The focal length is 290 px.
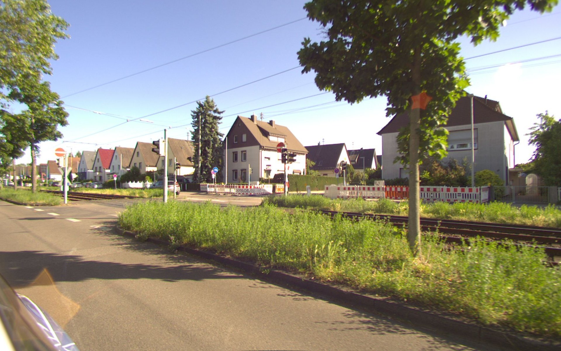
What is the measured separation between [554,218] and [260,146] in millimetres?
34797

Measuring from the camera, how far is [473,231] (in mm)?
9274

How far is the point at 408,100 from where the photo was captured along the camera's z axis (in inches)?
168

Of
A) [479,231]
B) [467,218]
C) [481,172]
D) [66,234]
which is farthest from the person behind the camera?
[481,172]

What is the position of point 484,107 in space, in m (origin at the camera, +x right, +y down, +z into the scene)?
(17.41, -5.42, 24.42)

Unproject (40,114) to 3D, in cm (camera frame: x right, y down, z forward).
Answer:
(-1851, -457, 2290)

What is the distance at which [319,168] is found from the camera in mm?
62499

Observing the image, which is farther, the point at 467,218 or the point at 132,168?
the point at 132,168

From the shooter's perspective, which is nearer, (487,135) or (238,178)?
(487,135)

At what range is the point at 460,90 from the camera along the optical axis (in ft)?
14.0

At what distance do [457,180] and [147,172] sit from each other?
203ft

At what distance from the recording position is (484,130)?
2443cm

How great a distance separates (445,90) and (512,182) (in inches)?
1288

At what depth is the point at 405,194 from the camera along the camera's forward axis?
24810 millimetres

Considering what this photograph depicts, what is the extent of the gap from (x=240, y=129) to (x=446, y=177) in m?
30.1

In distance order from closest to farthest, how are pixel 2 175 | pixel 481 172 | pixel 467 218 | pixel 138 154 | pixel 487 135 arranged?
pixel 467 218 < pixel 481 172 < pixel 487 135 < pixel 2 175 < pixel 138 154

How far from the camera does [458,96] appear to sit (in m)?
4.24

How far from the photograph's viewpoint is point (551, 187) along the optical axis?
17728 millimetres

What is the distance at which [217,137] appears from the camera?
146ft

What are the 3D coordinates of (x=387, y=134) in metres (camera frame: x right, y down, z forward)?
(11.34, -3.91, 29.80)

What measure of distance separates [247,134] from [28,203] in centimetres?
2828

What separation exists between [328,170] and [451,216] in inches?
1951

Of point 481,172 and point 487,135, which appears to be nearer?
point 481,172
